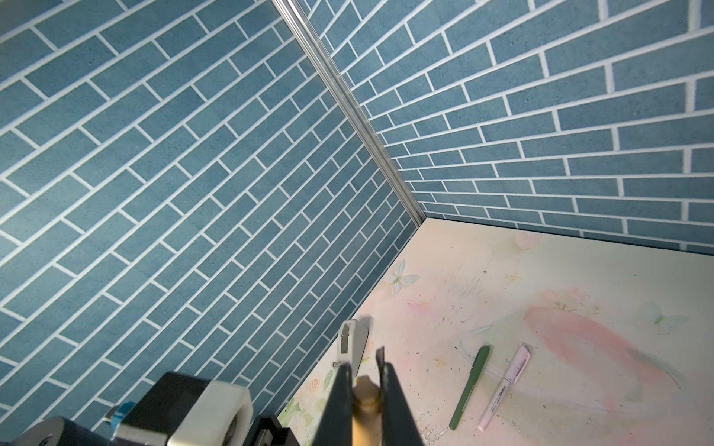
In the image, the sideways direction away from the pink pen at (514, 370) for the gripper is left.
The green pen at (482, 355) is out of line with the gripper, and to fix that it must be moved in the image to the left.
